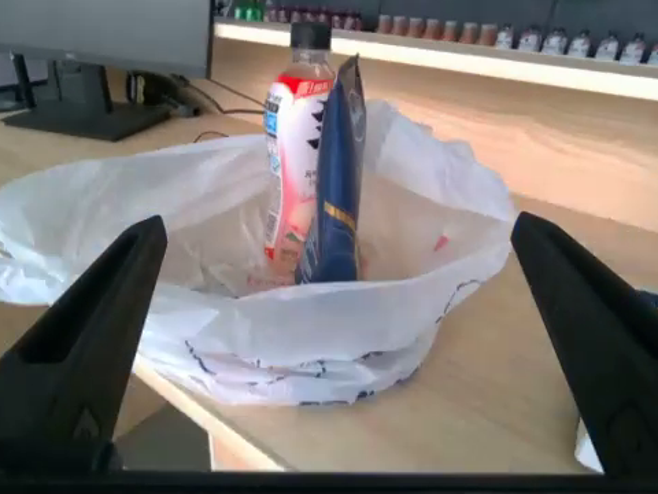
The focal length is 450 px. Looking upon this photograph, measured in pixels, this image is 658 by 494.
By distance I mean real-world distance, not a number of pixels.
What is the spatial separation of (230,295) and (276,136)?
0.441 ft

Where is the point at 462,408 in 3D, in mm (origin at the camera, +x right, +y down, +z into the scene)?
(86, 104, 292)

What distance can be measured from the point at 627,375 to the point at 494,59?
455 mm

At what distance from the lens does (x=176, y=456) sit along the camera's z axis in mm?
1231

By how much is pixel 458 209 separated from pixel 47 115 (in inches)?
30.14

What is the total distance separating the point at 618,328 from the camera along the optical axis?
0.281 feet

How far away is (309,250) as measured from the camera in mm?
310

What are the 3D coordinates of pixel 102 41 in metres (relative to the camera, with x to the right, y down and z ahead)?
(-0.367, -0.331, 0.702)

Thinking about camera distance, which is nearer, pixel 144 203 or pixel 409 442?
pixel 409 442

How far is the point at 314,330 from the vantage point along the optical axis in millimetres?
252

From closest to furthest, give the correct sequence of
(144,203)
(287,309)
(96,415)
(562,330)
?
(96,415) → (562,330) → (287,309) → (144,203)

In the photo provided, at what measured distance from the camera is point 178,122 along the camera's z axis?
813 millimetres

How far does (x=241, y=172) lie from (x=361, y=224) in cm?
12.7

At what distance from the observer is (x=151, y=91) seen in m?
0.889

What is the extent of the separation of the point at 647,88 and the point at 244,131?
571 millimetres

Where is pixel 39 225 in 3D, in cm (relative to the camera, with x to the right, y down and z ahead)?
(-18.7, -1.4, 27.8)

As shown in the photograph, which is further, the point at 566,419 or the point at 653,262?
the point at 653,262

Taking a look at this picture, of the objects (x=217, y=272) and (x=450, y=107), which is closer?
(x=217, y=272)

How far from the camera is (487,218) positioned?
328 mm

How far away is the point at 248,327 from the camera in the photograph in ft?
0.781

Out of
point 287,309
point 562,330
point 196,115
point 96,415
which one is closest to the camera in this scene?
point 96,415

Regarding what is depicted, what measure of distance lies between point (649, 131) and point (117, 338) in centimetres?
59.5

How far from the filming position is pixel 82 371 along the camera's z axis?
0.238 ft
